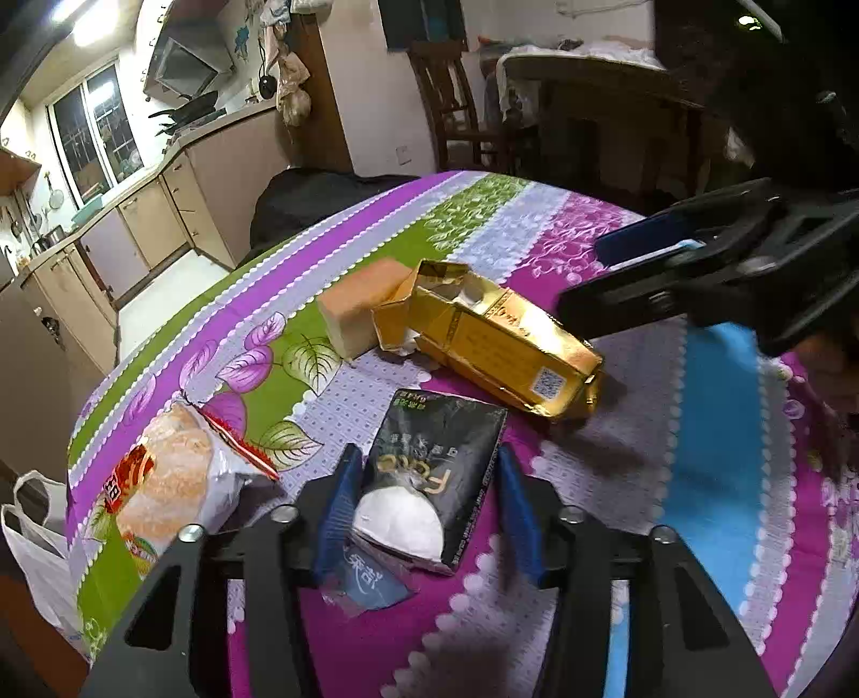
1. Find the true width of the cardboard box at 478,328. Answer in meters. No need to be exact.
0.05
